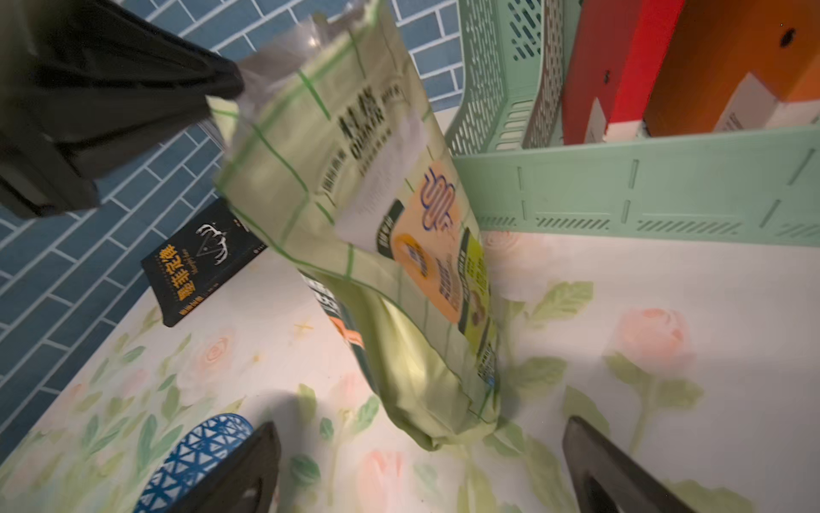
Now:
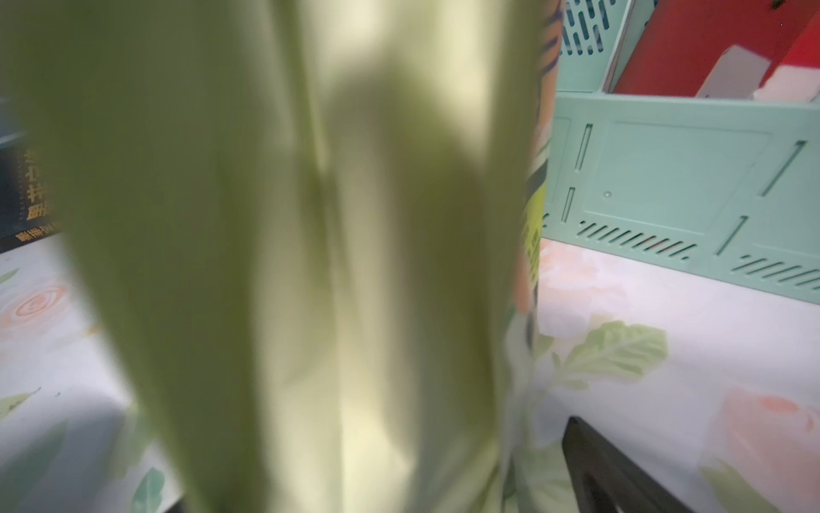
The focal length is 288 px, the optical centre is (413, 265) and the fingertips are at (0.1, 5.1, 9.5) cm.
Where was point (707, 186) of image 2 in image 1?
[599, 188]
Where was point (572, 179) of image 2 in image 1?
[521, 196]
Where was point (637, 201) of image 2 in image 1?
[565, 202]
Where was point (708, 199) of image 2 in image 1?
[603, 194]
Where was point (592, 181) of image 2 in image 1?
[534, 195]
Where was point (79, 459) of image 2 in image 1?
[284, 423]
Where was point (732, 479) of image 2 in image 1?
[619, 358]
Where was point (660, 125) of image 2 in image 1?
[559, 162]
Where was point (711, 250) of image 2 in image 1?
[619, 221]
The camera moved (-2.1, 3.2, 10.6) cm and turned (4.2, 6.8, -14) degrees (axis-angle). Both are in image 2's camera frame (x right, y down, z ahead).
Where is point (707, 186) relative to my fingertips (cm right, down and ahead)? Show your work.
In image 1: (599, 188)
Lens distortion: small
Corrected for the turn = (599, 188) rotated by (-4.2, -6.8, 14) degrees = (562, 254)
Parallax in x = 562 − 707 = -145 px
Pixels from centre = 562 − 413 = 149 px
Depth = (focal length × move right − pixels from centre × move ahead) ÷ parallax = (288 × (-2.1) − 149 × 10.6) ÷ (-145) = (-604.8 − 1579.4) ÷ (-145) = -2184.2 ÷ (-145) = 15.1 cm
Right of the camera ≈ 15.4 cm
Down from the camera ≈ -3.9 cm
Offset = (right, down, depth) − fingertips = (15.4, -3.9, 15.1) − (0.1, 5.1, 9.5) = (15.3, -9.0, 5.6) cm
Between the fingers? no
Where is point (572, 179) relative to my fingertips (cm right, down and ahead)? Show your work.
In image 1: (521, 196)
Lens distortion: small
Corrected for the turn = (521, 196) rotated by (-4.2, -6.8, 14) degrees = (493, 243)
Parallax in x = 493 − 572 = -79 px
Pixels from centre = 493 − 413 = 80 px
Depth = (focal length × move right − pixels from centre × move ahead) ÷ parallax = (288 × (-2.1) − 80 × 10.6) ÷ (-79) = (-604.8 − 848) ÷ (-79) = -1452.8 ÷ (-79) = 18.4 cm
Right of the camera ≈ 10.1 cm
Down from the camera ≈ -5.2 cm
Offset = (right, down, depth) − fingertips = (10.1, -5.2, 18.4) − (0.1, 5.1, 9.5) = (10.0, -10.3, 8.9) cm
Between the fingers? no
